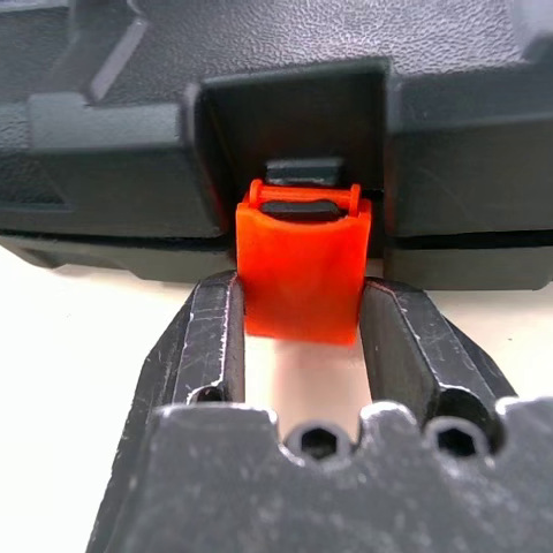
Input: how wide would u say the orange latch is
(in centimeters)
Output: 2.7 centimetres.
